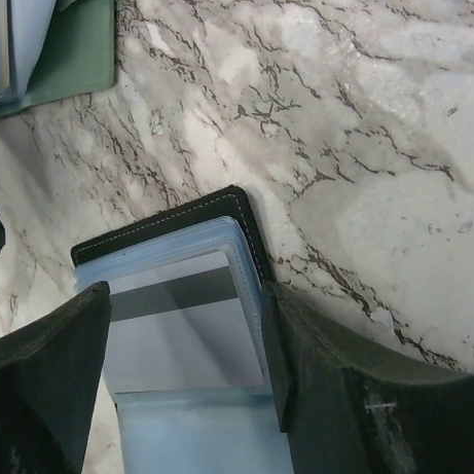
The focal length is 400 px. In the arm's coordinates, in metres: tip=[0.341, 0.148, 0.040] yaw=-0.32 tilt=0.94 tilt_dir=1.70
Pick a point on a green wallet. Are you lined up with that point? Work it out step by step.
Green wallet: pixel (74, 66)
Going straight down, the gripper lands at: (206, 286)
Error right in the image ~ -0.076 m
Error up in the image ~ 0.103 m
Image right, in the arm's axes = (cos(yaw), sin(yaw)) = (cos(-0.32), sin(-0.32)) = (0.949, -0.315)
Image up, in the arm's axes = (-sin(yaw), cos(yaw)) = (0.315, 0.949)
Move = error right * image right + error up * image up = -0.076 * (0.949, -0.315) + 0.103 * (0.315, 0.949) = (-0.040, 0.122) m
Goal = tip + move = (0.341, 0.148) + (-0.040, 0.122) = (0.301, 0.270) m
Length of the move = sqrt((-0.040)**2 + 0.122**2) = 0.128 m
Lined up (within 0.02 m)? 0.128 >= 0.02, so no
